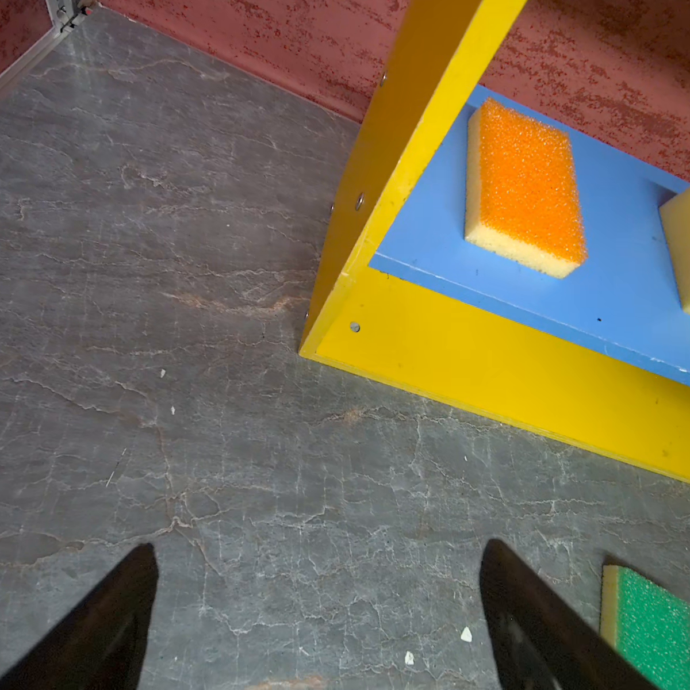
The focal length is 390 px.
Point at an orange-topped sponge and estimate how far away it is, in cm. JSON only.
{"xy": [524, 221], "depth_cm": 23.0}
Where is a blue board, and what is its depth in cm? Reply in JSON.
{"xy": [612, 307], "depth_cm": 25.1}
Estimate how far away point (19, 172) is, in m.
0.34
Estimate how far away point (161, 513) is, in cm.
26.4
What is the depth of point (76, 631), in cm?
6.8
